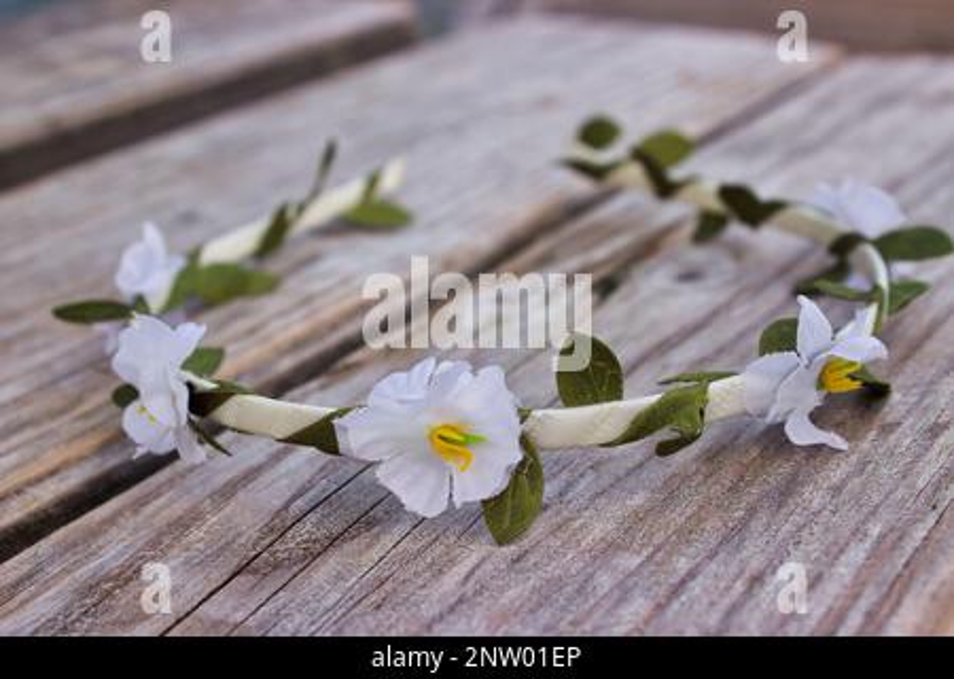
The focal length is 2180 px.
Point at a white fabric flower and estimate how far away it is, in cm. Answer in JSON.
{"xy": [437, 433], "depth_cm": 44.9}
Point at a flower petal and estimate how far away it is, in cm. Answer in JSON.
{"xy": [380, 433], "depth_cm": 45.1}
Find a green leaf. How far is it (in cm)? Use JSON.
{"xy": [516, 499], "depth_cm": 44.7}
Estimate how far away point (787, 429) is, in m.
0.47
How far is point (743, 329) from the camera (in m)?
0.55
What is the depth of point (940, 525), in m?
0.43
